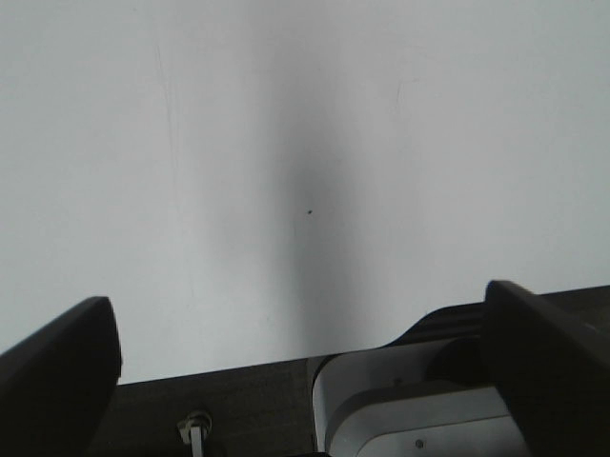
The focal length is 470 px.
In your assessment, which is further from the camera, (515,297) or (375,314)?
(375,314)

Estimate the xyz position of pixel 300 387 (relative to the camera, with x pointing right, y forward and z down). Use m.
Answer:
(-0.006, 1.127, 0.430)

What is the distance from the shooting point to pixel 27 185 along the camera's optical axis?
323 millimetres

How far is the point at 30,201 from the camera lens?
0.32 m

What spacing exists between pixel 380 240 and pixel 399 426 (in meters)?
0.15

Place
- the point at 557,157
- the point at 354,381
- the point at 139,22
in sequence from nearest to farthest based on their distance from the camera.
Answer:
the point at 139,22, the point at 557,157, the point at 354,381

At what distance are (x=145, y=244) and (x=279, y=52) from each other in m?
0.16

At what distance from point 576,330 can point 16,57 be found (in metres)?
0.35

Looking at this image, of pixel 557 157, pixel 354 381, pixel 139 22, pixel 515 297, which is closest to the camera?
pixel 515 297

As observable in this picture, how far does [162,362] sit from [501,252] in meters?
0.26

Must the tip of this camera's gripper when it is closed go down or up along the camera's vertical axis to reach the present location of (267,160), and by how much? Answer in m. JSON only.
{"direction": "up", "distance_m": 0.065}

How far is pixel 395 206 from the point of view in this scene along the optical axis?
34.1 centimetres

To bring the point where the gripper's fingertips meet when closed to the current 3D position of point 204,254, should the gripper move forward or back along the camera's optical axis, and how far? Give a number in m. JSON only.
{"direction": "forward", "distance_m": 0.212}

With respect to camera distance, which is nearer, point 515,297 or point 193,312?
point 515,297

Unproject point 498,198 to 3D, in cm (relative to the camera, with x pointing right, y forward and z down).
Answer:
(14.2, 34.5, -0.7)

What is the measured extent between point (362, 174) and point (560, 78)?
0.16 meters

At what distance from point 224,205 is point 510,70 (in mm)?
226

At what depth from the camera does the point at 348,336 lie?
0.34 m

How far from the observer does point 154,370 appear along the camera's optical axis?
333 mm

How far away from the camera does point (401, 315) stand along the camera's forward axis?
34.4 centimetres

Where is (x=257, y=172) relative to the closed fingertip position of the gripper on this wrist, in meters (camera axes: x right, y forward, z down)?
(-0.032, 0.212, -0.057)

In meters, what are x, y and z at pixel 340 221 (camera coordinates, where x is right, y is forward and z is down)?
(0.027, 0.339, 0.010)

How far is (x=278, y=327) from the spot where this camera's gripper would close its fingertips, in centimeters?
22.5

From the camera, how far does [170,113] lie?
0.33m

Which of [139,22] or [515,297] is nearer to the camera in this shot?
[515,297]

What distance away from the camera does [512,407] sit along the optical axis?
10.9 cm

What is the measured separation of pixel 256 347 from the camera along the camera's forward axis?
0.34 m
